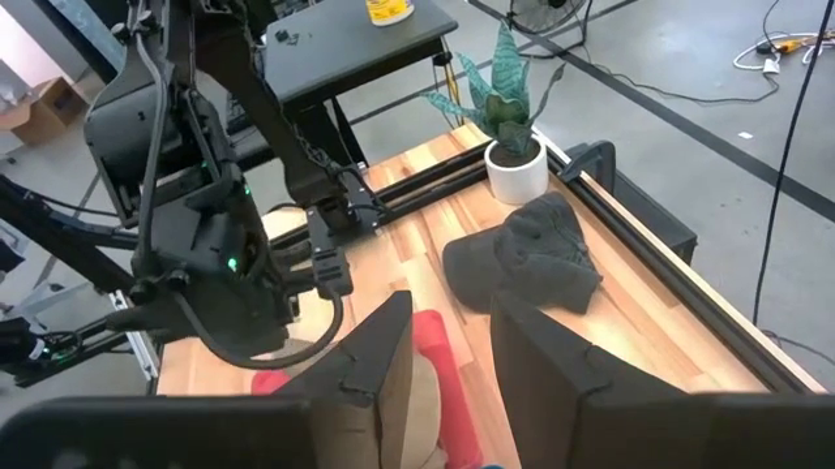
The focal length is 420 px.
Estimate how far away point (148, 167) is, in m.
0.266
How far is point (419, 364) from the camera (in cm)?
48.3
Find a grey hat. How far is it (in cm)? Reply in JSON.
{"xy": [535, 254], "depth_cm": 55.7}
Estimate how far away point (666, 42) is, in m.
2.442
